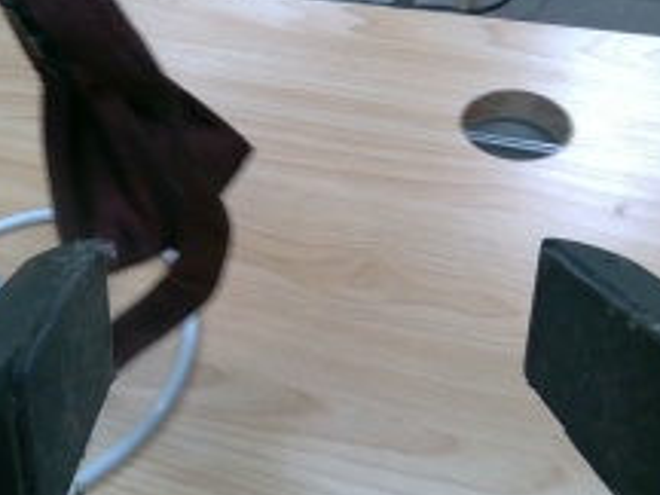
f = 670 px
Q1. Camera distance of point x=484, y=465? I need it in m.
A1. 0.218

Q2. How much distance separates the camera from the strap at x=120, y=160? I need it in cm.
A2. 15.0

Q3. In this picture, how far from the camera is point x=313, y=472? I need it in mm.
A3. 217

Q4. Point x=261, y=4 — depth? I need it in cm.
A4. 39.5

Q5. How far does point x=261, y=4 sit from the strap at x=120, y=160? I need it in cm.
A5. 27.5

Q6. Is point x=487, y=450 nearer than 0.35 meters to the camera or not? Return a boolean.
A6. true

